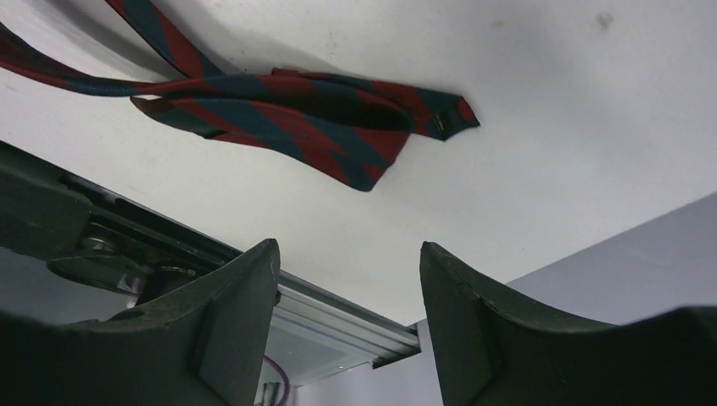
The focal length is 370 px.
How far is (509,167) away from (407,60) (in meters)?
0.111

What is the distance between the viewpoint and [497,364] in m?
0.070

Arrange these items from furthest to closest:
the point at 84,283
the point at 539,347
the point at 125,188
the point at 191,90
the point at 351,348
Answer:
the point at 351,348
the point at 84,283
the point at 125,188
the point at 191,90
the point at 539,347

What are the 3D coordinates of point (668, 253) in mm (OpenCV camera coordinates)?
(265, 43, 307)

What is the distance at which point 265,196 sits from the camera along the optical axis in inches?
11.55

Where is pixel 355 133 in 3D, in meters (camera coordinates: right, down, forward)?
(0.000, -0.040, 0.211)

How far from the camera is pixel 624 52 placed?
197 millimetres

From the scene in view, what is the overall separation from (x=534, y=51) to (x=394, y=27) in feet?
0.256

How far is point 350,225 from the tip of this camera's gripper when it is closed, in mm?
165

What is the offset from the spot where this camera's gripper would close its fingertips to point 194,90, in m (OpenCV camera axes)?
(-0.078, -0.075, 0.034)

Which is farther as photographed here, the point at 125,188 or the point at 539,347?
the point at 125,188

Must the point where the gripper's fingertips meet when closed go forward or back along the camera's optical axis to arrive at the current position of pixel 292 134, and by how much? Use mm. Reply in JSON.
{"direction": "forward", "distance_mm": 68}

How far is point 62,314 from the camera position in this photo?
44.0 centimetres

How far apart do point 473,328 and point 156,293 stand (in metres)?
0.331

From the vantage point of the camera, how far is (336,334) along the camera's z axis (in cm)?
47.3

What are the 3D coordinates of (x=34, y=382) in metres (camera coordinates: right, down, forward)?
(-0.034, 0.019, 0.039)

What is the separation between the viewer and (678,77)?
0.205 meters

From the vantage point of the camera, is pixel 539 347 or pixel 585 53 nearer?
pixel 539 347

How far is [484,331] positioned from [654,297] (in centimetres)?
32.0

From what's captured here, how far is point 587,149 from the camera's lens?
244mm

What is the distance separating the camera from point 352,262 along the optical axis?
1.159ft

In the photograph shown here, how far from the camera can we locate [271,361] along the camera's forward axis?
55.0cm

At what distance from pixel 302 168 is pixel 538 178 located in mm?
172

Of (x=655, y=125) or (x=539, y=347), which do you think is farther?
(x=655, y=125)

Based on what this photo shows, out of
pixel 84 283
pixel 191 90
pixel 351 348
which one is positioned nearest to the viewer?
pixel 191 90

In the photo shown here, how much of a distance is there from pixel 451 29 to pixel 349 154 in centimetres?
9.1

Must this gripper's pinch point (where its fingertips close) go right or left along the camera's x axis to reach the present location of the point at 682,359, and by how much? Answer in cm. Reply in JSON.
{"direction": "right", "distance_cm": 3.5}
